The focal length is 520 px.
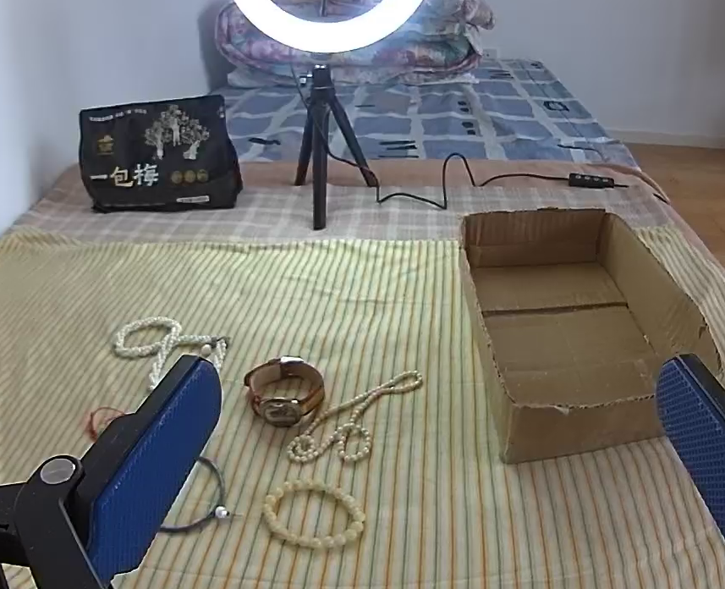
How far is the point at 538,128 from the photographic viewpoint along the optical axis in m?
0.982

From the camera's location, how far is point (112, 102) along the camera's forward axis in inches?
35.52

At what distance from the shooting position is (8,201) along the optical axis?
654 millimetres

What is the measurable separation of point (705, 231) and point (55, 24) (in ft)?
5.166

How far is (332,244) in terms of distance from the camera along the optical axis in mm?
581

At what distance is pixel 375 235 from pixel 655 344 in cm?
33.5

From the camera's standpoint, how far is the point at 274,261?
56.5 cm

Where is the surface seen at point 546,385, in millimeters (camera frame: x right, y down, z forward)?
(141, 75, 387)

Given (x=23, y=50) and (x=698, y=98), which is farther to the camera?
(x=698, y=98)

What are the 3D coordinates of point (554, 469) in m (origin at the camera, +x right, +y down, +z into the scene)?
(0.127, 0.125, 0.329)

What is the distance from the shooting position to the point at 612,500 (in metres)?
0.299

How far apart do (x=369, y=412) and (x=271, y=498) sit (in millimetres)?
103

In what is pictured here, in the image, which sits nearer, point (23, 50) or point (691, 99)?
point (23, 50)

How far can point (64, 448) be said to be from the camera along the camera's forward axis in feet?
1.171

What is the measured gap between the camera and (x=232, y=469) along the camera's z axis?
0.352m

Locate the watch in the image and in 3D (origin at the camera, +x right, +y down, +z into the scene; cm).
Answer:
(285, 390), at (-6.3, 7.8, 41.4)

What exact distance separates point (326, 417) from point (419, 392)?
0.075 m

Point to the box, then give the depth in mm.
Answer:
(577, 322), 442 mm
